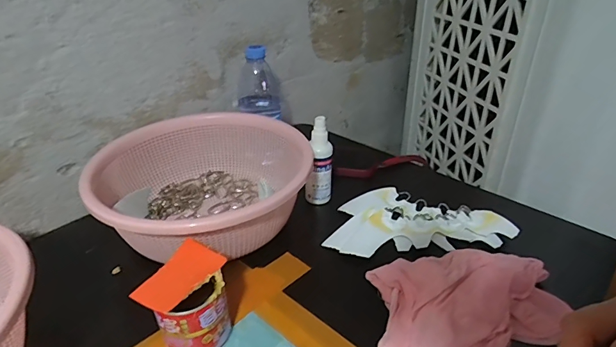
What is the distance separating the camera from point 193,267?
0.386m

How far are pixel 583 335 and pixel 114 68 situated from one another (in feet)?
1.931

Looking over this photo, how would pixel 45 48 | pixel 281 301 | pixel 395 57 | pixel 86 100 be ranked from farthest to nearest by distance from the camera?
pixel 395 57 > pixel 86 100 > pixel 45 48 > pixel 281 301

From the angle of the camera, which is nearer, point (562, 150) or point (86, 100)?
point (86, 100)

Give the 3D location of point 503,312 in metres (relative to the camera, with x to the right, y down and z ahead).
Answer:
(0.197, 0.139, 0.401)

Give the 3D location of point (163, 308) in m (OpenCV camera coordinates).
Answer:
(-0.124, 0.116, 0.343)

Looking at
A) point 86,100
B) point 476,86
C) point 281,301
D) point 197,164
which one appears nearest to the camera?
point 281,301

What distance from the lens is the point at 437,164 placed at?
0.924 metres

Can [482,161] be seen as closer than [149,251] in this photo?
No

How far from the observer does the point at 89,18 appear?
0.507 m

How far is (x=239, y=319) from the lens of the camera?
0.421 m

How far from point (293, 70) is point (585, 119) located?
53.8cm

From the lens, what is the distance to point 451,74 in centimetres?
81.8

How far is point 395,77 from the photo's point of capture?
3.471ft

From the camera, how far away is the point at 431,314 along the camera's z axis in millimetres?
396

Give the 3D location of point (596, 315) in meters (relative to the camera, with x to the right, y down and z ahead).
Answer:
(0.189, 0.093, 0.261)

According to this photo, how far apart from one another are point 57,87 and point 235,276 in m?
0.333

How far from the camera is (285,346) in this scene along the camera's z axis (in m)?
0.384

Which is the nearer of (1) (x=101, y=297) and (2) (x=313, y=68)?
(1) (x=101, y=297)

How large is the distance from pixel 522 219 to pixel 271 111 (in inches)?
16.40

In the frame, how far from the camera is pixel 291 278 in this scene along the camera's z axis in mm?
465

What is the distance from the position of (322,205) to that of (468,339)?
0.277m
